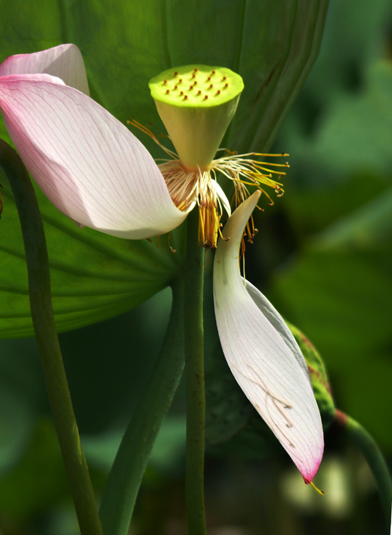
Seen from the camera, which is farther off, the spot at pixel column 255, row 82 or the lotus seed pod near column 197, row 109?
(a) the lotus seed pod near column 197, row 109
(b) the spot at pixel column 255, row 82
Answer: b
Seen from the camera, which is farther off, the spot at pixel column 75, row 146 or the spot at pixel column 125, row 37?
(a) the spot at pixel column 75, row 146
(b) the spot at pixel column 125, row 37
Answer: b
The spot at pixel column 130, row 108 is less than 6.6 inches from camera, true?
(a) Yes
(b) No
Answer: b
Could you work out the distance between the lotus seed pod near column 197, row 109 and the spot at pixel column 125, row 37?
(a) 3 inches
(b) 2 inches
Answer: b
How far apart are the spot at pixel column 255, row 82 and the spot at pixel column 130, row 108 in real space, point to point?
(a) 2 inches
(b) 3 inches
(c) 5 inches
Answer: a
